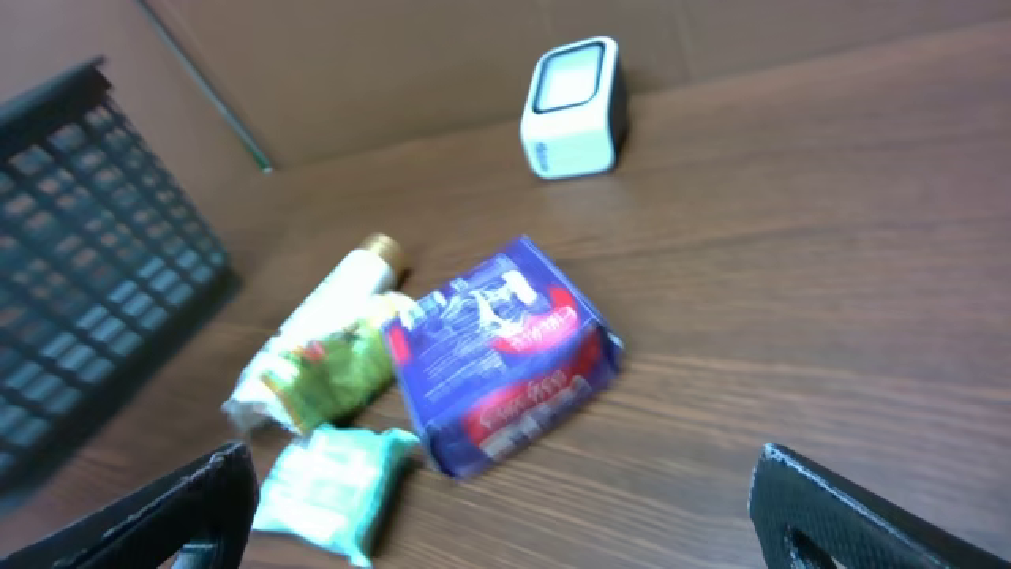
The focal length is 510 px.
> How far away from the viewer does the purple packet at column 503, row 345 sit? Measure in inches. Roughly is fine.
12 in.
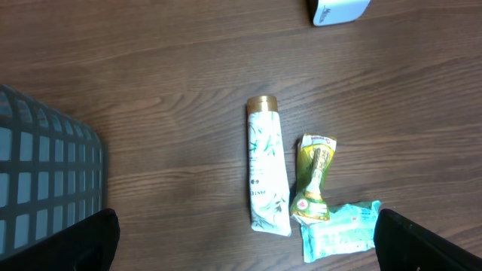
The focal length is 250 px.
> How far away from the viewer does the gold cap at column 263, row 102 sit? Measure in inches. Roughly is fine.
15 in.
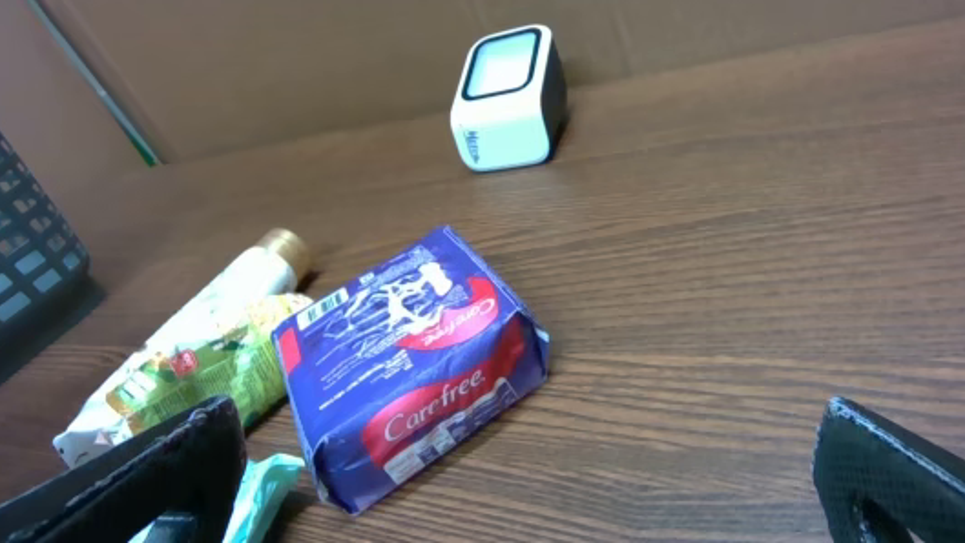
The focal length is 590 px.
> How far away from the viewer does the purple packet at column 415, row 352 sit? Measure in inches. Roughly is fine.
12 in.
